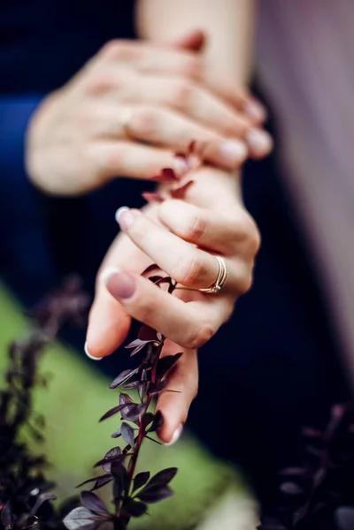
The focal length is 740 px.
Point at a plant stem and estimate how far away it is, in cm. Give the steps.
Location: (141, 425)
Edge pixels: (119, 515), (162, 336)
Span in pixels = √((162 - 119)² + (515 - 336)²) = 184 px
Physical span ≈ 9.0 cm
Depth = focal length · physical span / span in pixels = 740 · 9.0 / 184 = 36.2 cm
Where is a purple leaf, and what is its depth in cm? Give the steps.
Location: (155, 494)
Edge pixels: (136, 495), (172, 491)
Span in pixels = √((172 - 136)² + (495 - 491)²) = 36 px
Physical span ≈ 1.7 cm
Depth = focal length · physical span / span in pixels = 740 · 1.7 / 36 = 34.9 cm
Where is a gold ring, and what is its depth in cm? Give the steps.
Location: (219, 277)
Edge pixels: (211, 291), (224, 260)
Span in pixels = √((224 - 211)² + (291 - 260)²) = 34 px
Physical span ≈ 2.1 cm
Depth = focal length · physical span / span in pixels = 740 · 2.1 / 34 = 45.7 cm
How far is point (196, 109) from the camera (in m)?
0.649
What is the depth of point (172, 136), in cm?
60.8
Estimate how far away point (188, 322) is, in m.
0.415
